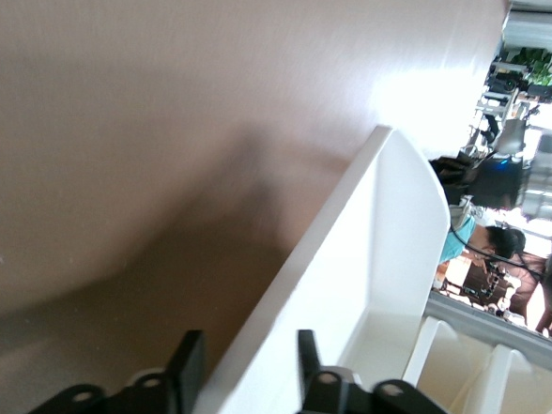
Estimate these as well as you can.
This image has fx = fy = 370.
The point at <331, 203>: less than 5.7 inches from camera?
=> no
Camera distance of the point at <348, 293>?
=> 33.2 centimetres
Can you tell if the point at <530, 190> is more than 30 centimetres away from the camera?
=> yes
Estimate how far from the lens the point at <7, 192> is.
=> 13.8 centimetres
